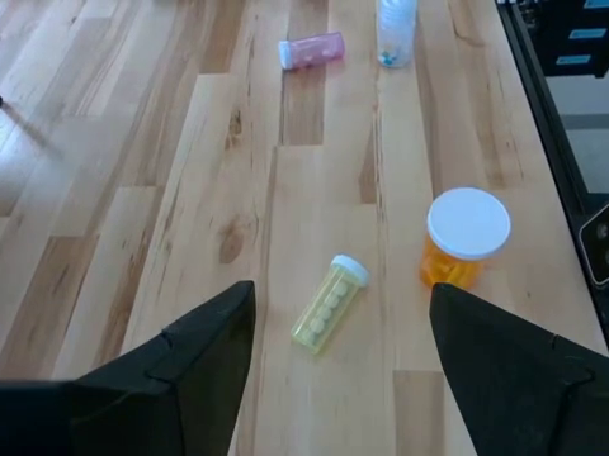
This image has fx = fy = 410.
How far are the tips of the gripper jaws from the yellow-green bottle @ 330,302?
17.7 centimetres
I'd like the distance from the camera to the orange bottle @ 463,241.
22.7 centimetres
Distance of the pink bottle @ 311,51 from the gripper fingertips?
35.3 centimetres
